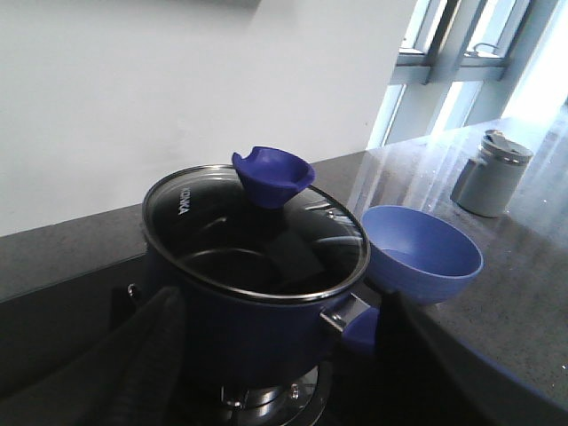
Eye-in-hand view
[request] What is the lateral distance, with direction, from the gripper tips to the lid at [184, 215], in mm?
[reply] It's 67 mm to the left.
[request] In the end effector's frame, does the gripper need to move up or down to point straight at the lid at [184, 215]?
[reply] The gripper should go down.
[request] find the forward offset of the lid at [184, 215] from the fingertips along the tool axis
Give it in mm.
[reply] 184 mm from the fingertips.
